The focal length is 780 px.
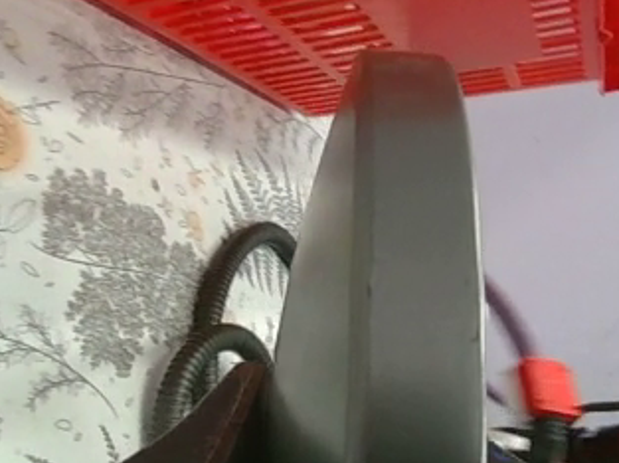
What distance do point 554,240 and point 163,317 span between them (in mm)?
656

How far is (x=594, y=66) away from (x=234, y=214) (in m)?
0.244

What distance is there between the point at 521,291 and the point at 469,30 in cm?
56.0

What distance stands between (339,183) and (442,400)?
32 millimetres

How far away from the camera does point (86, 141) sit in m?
0.344

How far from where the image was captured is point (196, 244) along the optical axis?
418mm

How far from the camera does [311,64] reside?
1.514 ft

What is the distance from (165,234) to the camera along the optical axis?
38.9cm

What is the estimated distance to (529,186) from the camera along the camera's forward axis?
0.930 metres

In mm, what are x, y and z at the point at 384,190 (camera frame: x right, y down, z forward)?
(8, -4, 84)

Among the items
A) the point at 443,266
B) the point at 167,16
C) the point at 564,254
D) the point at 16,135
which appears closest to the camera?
the point at 443,266

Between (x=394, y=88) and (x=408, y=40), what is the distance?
35.2cm

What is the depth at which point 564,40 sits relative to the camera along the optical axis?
17.55 inches

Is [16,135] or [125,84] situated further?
[125,84]

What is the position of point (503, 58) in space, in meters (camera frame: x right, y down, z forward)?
(0.117, -0.104, 0.471)

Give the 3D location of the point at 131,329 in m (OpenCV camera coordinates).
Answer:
(-0.079, 0.044, 0.346)

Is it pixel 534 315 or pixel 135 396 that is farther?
pixel 534 315

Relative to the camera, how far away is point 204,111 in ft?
1.505

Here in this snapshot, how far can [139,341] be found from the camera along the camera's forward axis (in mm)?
349

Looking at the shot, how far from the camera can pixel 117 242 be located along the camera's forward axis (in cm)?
35.0

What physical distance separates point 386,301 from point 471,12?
0.348 meters

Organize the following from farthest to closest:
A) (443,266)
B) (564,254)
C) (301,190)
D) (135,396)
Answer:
(564,254), (301,190), (135,396), (443,266)

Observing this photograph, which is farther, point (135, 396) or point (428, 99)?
point (135, 396)
